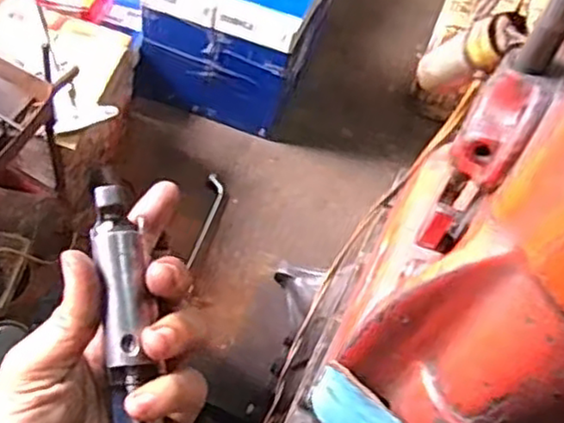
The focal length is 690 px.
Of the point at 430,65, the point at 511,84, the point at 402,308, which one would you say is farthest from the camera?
the point at 430,65

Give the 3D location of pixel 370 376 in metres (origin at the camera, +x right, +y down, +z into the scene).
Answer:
(0.060, 0.118, 0.509)

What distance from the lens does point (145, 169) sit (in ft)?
3.527

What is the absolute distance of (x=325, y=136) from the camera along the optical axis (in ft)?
4.163

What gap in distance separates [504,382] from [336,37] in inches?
41.81

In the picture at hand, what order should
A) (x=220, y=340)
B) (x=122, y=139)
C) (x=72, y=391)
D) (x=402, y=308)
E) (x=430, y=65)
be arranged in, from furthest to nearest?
(x=122, y=139) → (x=220, y=340) → (x=430, y=65) → (x=402, y=308) → (x=72, y=391)

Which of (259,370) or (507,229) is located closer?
(507,229)

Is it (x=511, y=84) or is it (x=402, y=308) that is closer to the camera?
(x=511, y=84)

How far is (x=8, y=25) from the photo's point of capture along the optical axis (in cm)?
99.3

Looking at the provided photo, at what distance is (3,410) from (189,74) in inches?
36.22

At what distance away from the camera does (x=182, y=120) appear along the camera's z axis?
118.3 cm

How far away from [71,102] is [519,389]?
2.263 ft

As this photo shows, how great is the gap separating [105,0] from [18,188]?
375 millimetres

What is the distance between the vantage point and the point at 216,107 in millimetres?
1169

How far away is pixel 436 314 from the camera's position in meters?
0.441

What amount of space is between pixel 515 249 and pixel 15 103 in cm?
48.8

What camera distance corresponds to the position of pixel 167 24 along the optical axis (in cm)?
105.4

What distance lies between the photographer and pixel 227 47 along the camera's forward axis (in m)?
1.057

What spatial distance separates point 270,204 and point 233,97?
0.623 ft

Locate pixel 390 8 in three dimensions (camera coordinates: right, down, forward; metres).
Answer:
(0.187, -0.376, 1.429)

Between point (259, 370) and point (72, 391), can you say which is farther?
point (259, 370)

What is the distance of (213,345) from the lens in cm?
94.0

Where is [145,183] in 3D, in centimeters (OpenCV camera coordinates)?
(-21.4, -4.5, 106.0)
